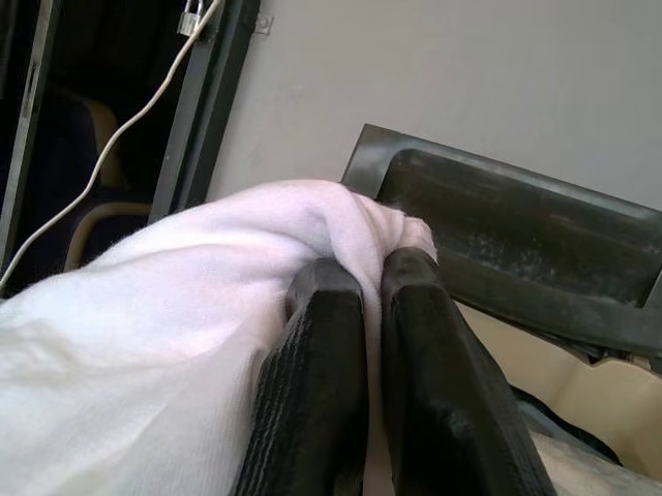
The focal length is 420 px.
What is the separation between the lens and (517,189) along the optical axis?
49.5cm

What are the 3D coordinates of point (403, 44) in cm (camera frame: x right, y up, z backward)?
(11.7, 31.3, -67.1)

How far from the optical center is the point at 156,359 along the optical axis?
0.298ft

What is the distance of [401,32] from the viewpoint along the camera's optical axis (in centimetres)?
67.0

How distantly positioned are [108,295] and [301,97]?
0.709 metres

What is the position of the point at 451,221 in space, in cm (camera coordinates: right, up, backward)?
(15.0, 2.4, -52.2)

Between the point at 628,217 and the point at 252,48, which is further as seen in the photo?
the point at 252,48

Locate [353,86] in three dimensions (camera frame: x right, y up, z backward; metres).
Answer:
(0.038, 0.262, -0.712)

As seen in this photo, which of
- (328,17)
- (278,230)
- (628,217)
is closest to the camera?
(278,230)

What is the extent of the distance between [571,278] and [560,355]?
0.090 metres

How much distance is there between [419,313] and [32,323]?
10.3 cm

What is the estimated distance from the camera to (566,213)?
0.475 metres

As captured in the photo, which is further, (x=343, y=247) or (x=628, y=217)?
(x=628, y=217)

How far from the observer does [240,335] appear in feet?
0.271

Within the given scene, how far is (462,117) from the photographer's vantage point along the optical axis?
0.655 meters

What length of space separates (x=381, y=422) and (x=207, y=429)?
28 millimetres

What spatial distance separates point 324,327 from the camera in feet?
0.208

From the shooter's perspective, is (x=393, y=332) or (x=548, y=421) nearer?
(x=393, y=332)

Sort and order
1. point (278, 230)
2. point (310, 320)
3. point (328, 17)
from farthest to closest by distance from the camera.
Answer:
point (328, 17) → point (278, 230) → point (310, 320)

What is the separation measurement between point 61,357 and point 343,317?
0.074 meters

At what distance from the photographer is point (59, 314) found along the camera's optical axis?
0.108 m

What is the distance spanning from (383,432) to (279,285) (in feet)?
0.123

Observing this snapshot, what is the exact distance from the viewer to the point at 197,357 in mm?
88
